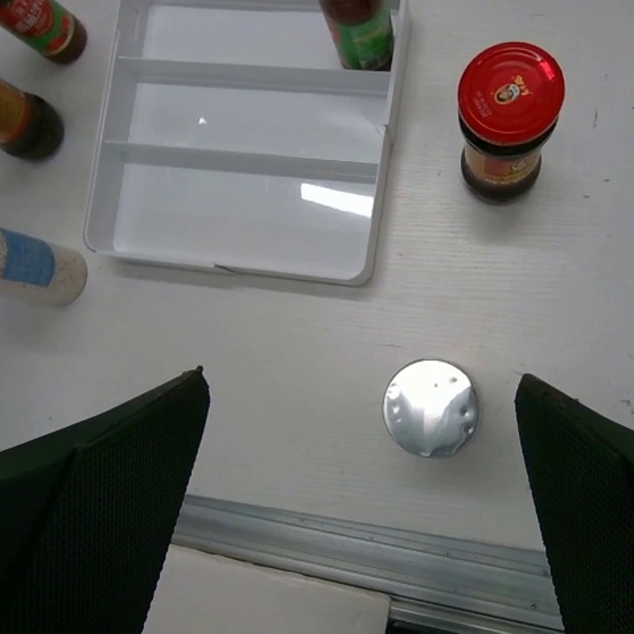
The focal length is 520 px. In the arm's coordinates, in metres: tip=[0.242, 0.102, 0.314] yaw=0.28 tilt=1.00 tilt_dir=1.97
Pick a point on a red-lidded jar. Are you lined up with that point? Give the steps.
Red-lidded jar: pixel (511, 85)
Spot straight below the gripper: (418, 381)
Offset right in the image ≈ 0.056 m
Offset up in the image ≈ 0.186 m
Image right, in the arm's axes = (cos(yaw), sin(yaw)) = (cos(0.28), sin(0.28)) = (0.961, 0.276)
Image up, in the arm's axes = (-sin(yaw), cos(yaw)) = (-0.276, 0.961)
Move = offset right × image right + offset up × image up = 0.056 × (0.961, 0.276) + 0.186 × (-0.276, 0.961) = (0.002, 0.194) m
Goal = tip + move = (0.242, 0.102) + (0.002, 0.194) = (0.244, 0.296) m
Length of the move = √(0.002² + 0.194²) = 0.194 m
Lined up (within 0.02 m)? 0.194 ≥ 0.02, so no
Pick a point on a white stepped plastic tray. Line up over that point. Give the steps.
White stepped plastic tray: pixel (245, 148)
Spot straight below the gripper: (418, 381)
Offset right in the image ≈ -0.182 m
Offset up in the image ≈ 0.218 m
Image right, in the arm's axes = (cos(yaw), sin(yaw)) = (cos(0.28), sin(0.28)) = (0.961, 0.276)
Image up, in the arm's axes = (-sin(yaw), cos(yaw)) = (-0.276, 0.961)
Move = offset right × image right + offset up × image up = -0.182 × (0.961, 0.276) + 0.218 × (-0.276, 0.961) = (-0.235, 0.159) m
Goal = tip + move = (0.242, 0.102) + (-0.235, 0.159) = (0.007, 0.261) m
Length of the move = √((-0.235)² + 0.159²) = 0.284 m
Lined up before the move (within 0.02 m)? 0.284 ≥ 0.02, so no
